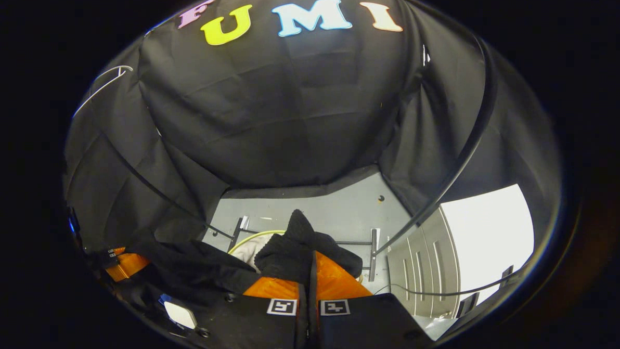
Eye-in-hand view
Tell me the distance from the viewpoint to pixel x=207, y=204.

Depth: 997 millimeters.

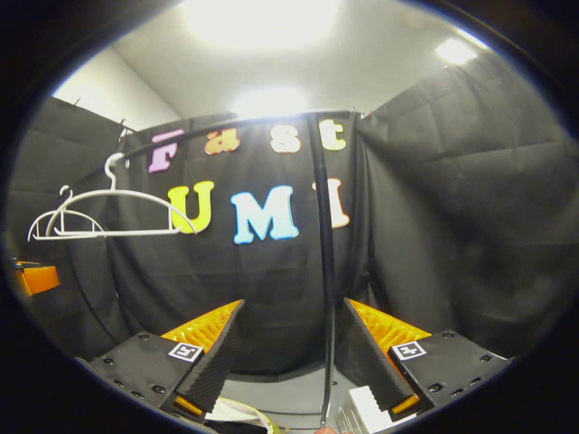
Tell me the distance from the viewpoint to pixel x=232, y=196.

Depth: 1010 millimeters.

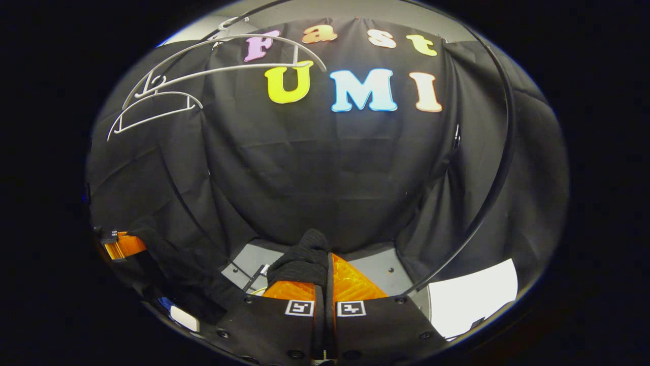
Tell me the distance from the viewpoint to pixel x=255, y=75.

Depth: 704 millimeters.

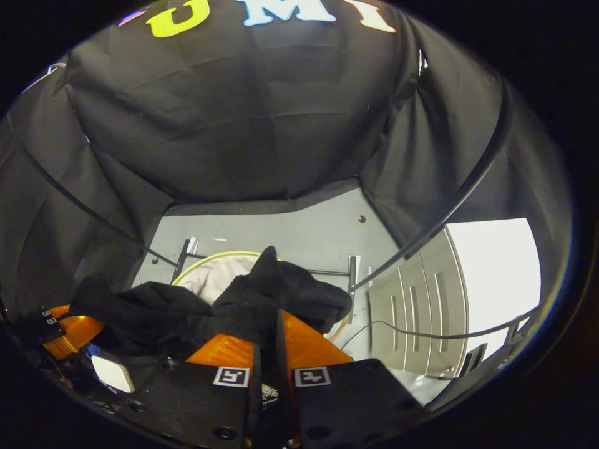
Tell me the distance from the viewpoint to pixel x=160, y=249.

Depth: 871 millimeters.

